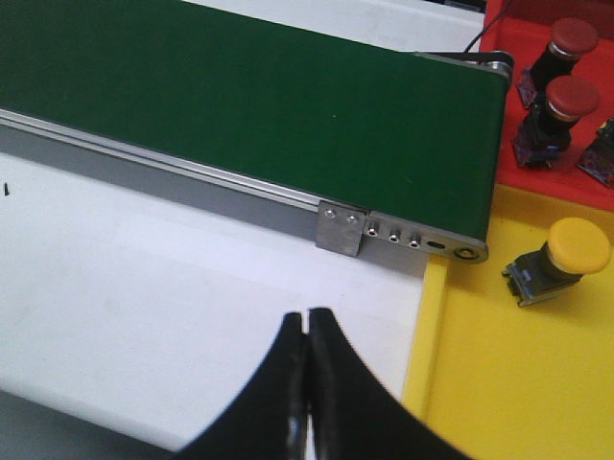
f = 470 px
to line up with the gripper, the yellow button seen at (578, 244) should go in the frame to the left.
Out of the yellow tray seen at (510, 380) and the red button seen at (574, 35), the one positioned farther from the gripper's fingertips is the red button.
